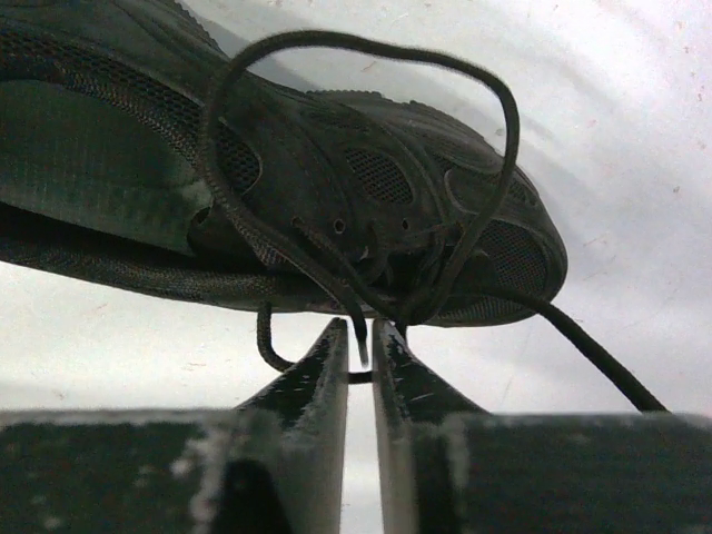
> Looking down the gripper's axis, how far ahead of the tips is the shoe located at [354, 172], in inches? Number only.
1.4
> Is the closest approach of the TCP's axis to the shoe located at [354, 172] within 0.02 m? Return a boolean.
false
